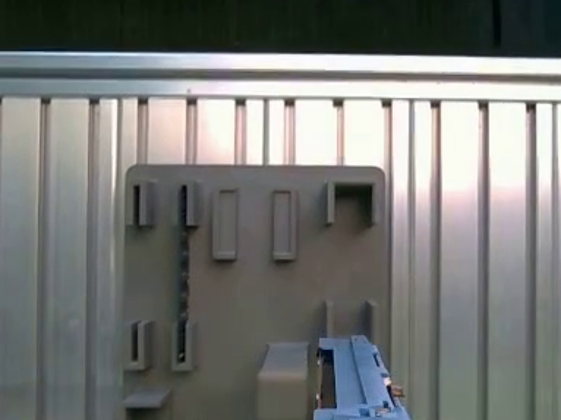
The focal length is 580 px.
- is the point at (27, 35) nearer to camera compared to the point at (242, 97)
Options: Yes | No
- No
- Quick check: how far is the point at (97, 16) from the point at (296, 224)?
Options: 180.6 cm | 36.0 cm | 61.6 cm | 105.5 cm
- 105.5 cm
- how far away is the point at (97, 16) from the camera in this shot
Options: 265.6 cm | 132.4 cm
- 132.4 cm
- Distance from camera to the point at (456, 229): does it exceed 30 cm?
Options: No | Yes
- Yes
